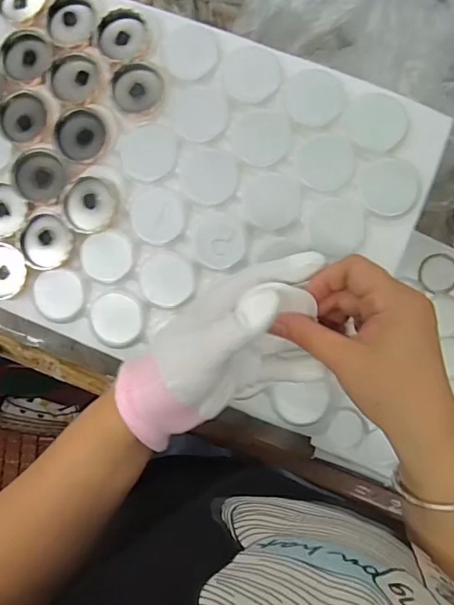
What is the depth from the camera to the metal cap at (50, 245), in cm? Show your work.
Edges: (45, 213), (45, 270)
Real span parallel to the image plane: about 4.9 cm
Span in the image = 270 - 213 = 57 px
Focal length: about 460 px
Distance = focal length * real span / span in the image = 460 * 4.9 / 57 = 39.5 cm
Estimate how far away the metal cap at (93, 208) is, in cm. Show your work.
Edges: (90, 176), (90, 233)
Real span parallel to the image plane: about 4.9 cm
Span in the image = 233 - 176 = 57 px
Distance = focal length * real span / span in the image = 460 * 4.9 / 57 = 39.5 cm
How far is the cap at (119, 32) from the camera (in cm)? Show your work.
Edges: (122, 9), (122, 61)
Real span parallel to the image plane: about 4.6 cm
Span in the image = 61 - 9 = 52 px
Distance = focal length * real span / span in the image = 460 * 4.6 / 52 = 40.7 cm
